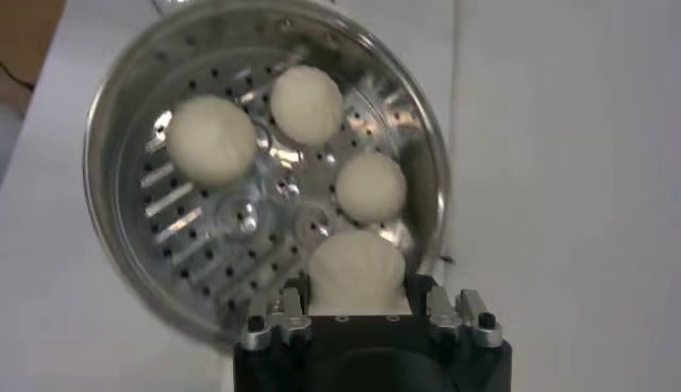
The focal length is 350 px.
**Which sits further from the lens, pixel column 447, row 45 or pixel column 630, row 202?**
Pixel column 447, row 45.

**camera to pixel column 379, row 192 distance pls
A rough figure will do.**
340 mm.

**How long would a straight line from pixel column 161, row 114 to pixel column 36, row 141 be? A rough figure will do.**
205 mm.

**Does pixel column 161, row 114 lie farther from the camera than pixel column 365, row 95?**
No.

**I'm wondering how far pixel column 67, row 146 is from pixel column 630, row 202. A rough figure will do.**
678 mm.

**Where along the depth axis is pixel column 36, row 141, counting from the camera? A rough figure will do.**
398 mm.

